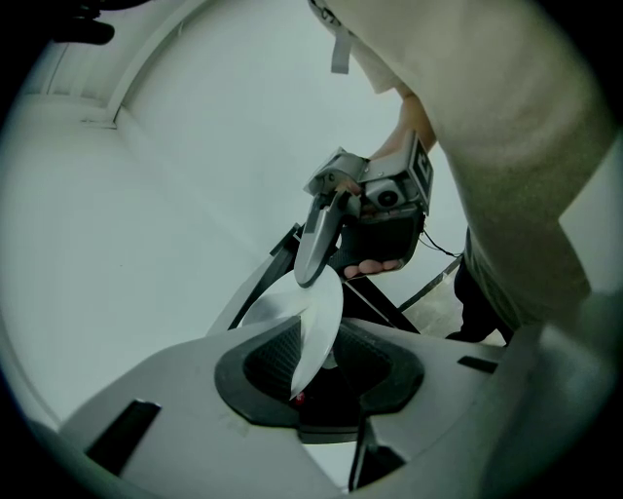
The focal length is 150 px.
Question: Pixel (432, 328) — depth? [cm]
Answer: 74.8cm.

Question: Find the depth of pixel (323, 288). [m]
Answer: 0.118m.

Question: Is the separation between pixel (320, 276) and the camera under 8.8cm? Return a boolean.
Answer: False

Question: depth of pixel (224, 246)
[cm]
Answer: 71.4cm.

